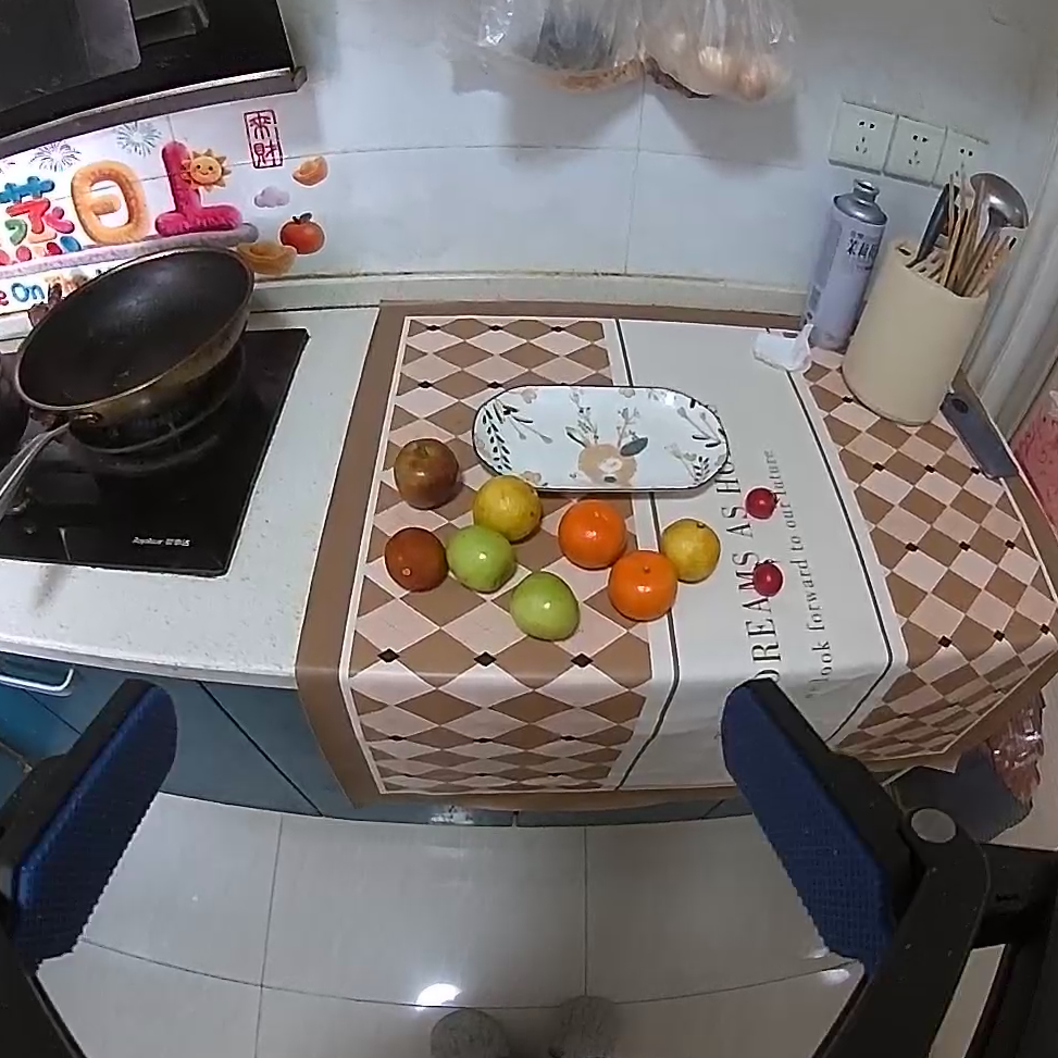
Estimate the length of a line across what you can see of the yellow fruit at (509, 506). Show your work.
Physical span ~ 6.3 cm
Opposite edges: (478, 491), (540, 522)
Span in the image = sqrt((540 - 478)**2 + (522 - 491)**2) = 69 px
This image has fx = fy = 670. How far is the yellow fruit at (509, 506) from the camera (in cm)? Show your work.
Distance from the camera = focal length * physical span / span in the image = 670 * 6.3 / 69 = 61.2 cm
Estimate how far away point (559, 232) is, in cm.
83.8
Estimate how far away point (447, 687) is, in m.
0.555
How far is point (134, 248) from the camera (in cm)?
87.3
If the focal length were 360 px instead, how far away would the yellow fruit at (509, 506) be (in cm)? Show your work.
Distance from the camera = focal length * physical span / span in the image = 360 * 6.3 / 69 = 32.9 cm
